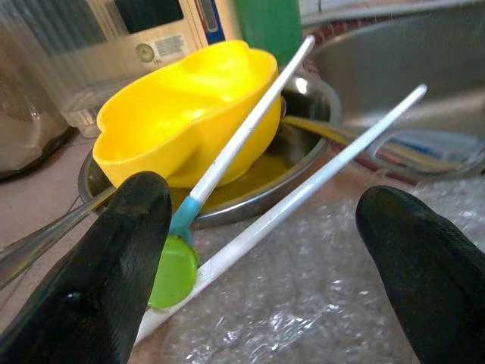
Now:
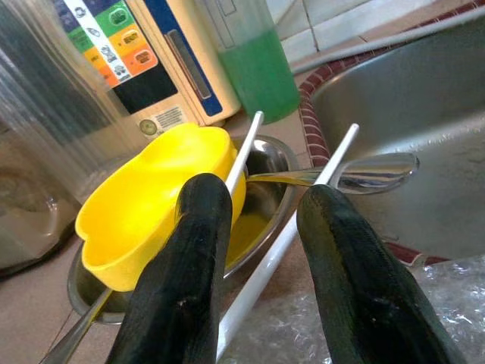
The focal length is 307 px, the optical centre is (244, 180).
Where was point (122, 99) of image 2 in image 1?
[122, 15]
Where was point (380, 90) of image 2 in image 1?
[375, 58]
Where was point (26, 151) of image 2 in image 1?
[11, 49]
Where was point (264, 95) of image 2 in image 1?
[273, 37]
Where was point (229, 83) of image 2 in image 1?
[238, 19]
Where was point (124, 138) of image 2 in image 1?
[121, 58]
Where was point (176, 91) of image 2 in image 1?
[182, 17]
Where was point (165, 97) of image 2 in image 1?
[169, 22]
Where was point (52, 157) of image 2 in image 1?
[41, 62]
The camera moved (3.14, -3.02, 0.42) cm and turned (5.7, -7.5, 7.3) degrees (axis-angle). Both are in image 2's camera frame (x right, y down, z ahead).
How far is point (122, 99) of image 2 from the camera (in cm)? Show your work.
Same point in image 1: (122, 15)
Lens distortion: small
Corrected for the turn = (122, 15) rotated by (-5.7, 7.5, -7.3) degrees = (154, 71)
Parallax in x = 154 − 122 = 32 px
Pixels from centre = 154 − 244 = -90 px
Depth = (focal length × move right − pixels from centre × move ahead) ÷ parallax = (307 × 3.14 − (-90) × 0.42) ÷ 32 = (963.98 − (-37.8)) ÷ 32 = 1001.78 ÷ 32 = 31.3 cm
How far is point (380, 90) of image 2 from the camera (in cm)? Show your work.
Same point in image 1: (375, 58)
Lens distortion: small
Corrected for the turn = (375, 58) rotated by (-5.7, 7.5, -7.3) degrees = (404, 67)
Parallax in x = 404 − 380 = 24 px
Pixels from centre = 404 − 244 = 160 px
Depth = (focal length × move right − pixels from centre × move ahead) ÷ parallax = (307 × 3.14 − 160 × 0.42) ÷ 24 = (963.98 − 67.2) ÷ 24 = 896.78 ÷ 24 = 37.4 cm
